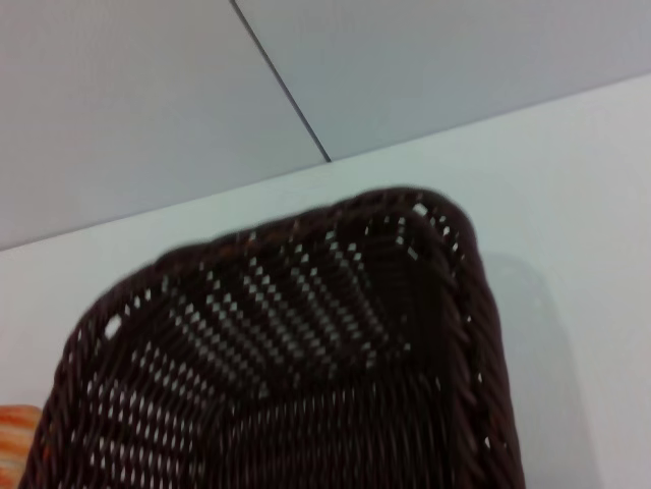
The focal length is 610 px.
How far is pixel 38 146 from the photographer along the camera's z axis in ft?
1.710

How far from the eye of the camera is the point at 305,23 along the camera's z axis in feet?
1.293

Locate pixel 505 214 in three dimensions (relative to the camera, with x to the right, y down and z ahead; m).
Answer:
(0.110, -0.020, 0.394)

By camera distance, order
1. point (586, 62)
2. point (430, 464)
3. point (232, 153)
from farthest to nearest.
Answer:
point (232, 153)
point (586, 62)
point (430, 464)

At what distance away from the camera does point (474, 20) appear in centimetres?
38.2

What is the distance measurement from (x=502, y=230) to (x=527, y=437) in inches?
5.22

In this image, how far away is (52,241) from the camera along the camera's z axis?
624 millimetres

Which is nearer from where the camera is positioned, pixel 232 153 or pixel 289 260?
pixel 289 260

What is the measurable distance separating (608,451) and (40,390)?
0.400m

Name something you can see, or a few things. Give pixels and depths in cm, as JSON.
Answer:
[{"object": "basket", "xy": [306, 347], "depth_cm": 37.5}, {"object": "long bread", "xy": [15, 443], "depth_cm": 37.9}]

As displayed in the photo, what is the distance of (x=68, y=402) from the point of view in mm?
300

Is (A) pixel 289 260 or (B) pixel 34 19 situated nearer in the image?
(A) pixel 289 260

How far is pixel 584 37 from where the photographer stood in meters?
0.387

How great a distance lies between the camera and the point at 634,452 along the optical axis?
0.281 meters

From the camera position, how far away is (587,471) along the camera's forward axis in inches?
11.19

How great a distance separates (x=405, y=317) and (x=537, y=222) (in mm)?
107

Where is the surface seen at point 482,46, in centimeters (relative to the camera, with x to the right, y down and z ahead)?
(9.6, -12.8, 39.9)

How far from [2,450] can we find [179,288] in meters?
0.158
